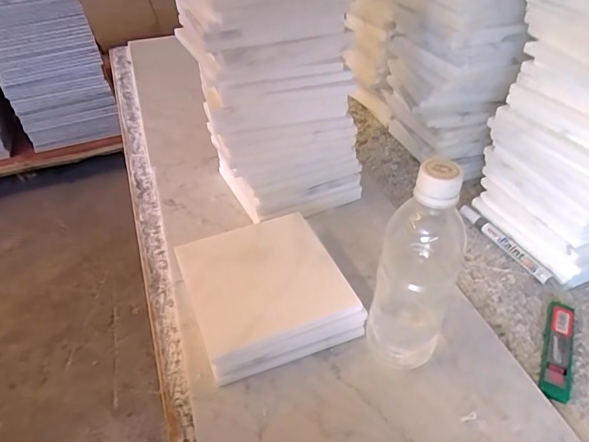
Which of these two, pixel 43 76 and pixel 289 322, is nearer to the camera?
pixel 289 322

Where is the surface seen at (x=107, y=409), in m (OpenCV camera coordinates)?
(-0.516, 0.519, 1.231)

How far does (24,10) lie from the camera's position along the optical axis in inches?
65.34

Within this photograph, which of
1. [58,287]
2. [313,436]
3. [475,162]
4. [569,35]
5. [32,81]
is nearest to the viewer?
[313,436]

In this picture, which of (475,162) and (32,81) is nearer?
(475,162)

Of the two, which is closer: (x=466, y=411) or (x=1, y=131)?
(x=466, y=411)

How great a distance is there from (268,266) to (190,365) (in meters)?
0.124

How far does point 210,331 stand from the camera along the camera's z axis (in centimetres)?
44.0

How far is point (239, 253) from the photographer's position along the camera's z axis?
48.7 cm

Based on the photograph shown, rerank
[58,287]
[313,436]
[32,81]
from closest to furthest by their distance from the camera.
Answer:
[313,436], [58,287], [32,81]

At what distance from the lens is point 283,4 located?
42.9cm

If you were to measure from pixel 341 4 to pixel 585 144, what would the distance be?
27.5 centimetres

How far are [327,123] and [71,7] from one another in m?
1.713

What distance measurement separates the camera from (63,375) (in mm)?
1308

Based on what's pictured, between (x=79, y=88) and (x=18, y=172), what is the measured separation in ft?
1.529

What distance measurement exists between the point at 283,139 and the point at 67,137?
1.832 m

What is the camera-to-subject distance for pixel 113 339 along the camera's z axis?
1.406 meters

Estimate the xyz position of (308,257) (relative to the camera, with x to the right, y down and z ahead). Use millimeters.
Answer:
(16, 40, 486)

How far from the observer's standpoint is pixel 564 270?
49.8 centimetres

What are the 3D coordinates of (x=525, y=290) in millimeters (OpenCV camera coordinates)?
(263, 79, 507)

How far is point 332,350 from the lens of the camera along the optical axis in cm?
43.9

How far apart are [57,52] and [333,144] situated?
68.96 inches

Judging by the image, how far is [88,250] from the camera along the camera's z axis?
1.736 m
